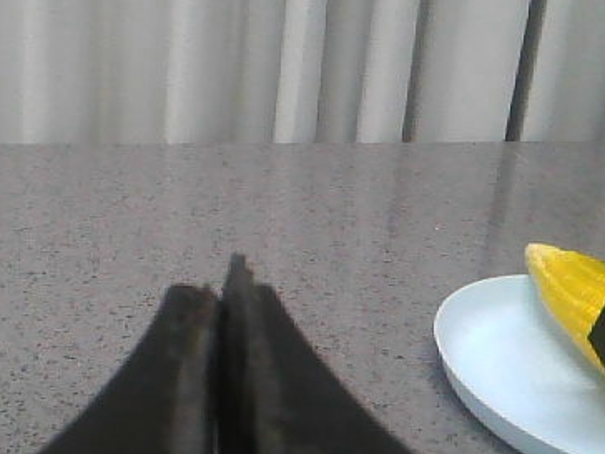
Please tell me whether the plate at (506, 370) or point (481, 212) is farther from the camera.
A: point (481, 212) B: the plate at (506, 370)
A: point (481, 212)

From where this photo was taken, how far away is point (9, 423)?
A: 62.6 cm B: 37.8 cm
B: 37.8 cm

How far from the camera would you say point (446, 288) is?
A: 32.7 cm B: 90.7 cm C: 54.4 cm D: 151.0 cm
C: 54.4 cm

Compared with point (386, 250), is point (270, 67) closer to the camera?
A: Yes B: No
B: No

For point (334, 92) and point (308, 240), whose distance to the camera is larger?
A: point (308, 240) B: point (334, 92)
B: point (334, 92)

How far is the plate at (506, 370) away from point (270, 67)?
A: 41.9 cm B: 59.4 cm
A: 41.9 cm

